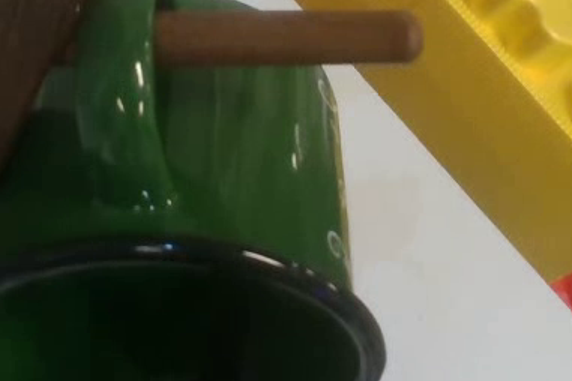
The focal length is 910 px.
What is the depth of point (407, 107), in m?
0.922
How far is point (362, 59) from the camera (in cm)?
14.9
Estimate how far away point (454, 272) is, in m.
0.544
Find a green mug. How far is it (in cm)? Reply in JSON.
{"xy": [159, 243], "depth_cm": 15.0}
